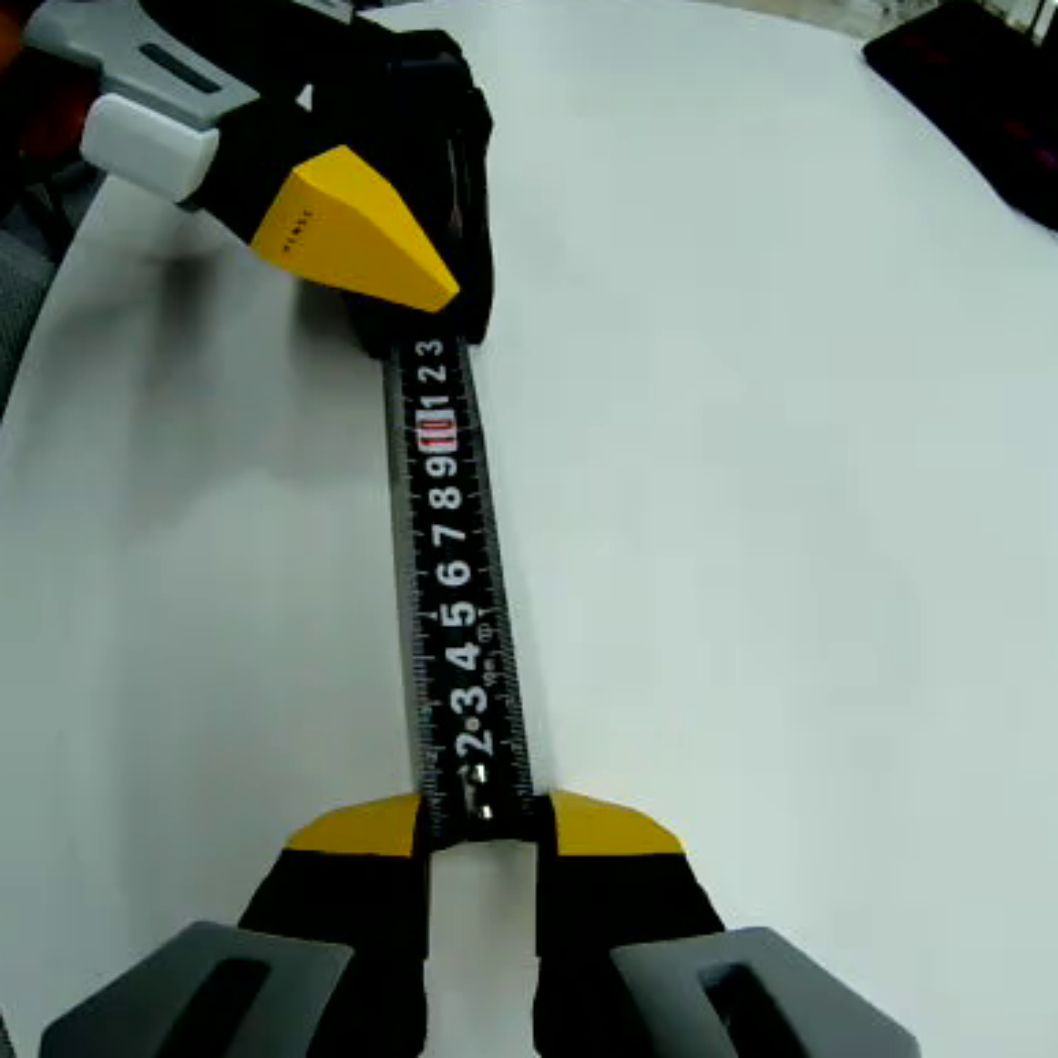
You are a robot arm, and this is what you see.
Determine whether the tape measure at (474, 780) is narrower than 0.36 inches.

No

